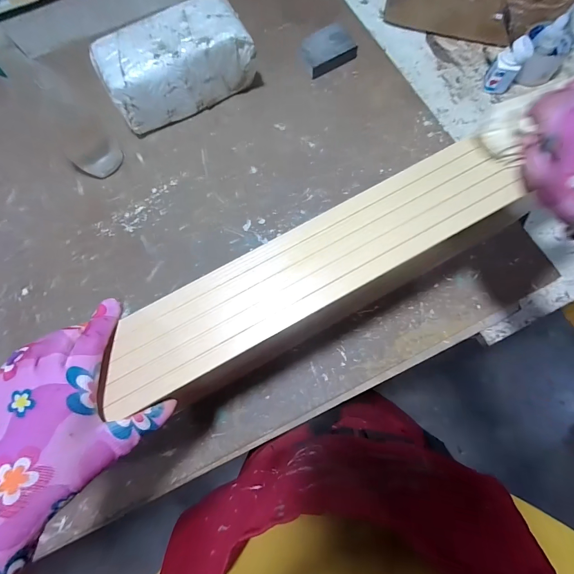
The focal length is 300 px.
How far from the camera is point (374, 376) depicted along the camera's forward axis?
1.387ft

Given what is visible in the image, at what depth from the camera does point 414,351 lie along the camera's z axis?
429mm

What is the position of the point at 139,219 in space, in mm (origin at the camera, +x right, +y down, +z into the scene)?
(-249, -112, 505)

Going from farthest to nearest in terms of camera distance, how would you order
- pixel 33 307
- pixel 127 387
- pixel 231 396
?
pixel 33 307 → pixel 231 396 → pixel 127 387

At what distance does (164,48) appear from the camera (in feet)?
1.512

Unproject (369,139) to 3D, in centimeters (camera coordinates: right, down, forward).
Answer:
(14.7, -26.1, 53.1)

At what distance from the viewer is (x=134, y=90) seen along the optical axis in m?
0.465

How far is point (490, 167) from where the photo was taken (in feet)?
0.920

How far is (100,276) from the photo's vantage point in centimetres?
46.7

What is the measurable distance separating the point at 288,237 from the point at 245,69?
423 millimetres

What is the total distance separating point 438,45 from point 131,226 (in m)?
0.699

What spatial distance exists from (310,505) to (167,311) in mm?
174

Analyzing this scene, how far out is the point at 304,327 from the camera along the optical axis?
44.0 cm

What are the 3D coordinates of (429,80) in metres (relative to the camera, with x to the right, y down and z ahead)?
(0.279, -0.405, 0.591)

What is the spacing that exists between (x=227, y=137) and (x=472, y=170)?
0.414 m

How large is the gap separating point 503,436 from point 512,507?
135.0 cm

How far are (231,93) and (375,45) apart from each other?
0.310 metres

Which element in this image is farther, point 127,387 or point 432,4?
point 432,4

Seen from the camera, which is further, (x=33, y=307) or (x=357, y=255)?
(x=33, y=307)

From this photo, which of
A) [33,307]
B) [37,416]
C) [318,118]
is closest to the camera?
[37,416]

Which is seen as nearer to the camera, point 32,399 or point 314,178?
point 32,399

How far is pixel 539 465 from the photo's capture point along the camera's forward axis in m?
1.161

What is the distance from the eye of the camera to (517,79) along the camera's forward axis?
1.862 ft
